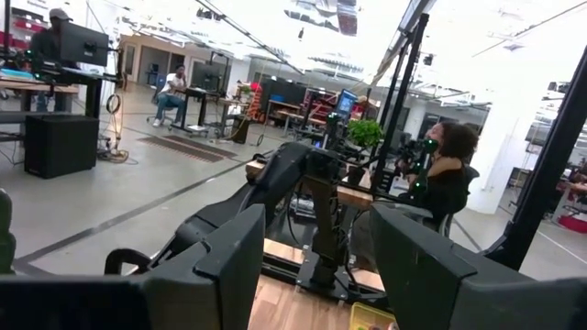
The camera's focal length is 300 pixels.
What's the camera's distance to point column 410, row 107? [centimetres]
512.9 cm.
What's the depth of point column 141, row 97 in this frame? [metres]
5.827 m.
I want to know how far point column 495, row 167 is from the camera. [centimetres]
475.8 cm.
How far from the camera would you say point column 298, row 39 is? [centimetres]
528.0 cm.
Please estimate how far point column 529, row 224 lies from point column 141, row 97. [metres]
6.472 m.
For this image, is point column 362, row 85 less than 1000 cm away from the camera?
Yep.
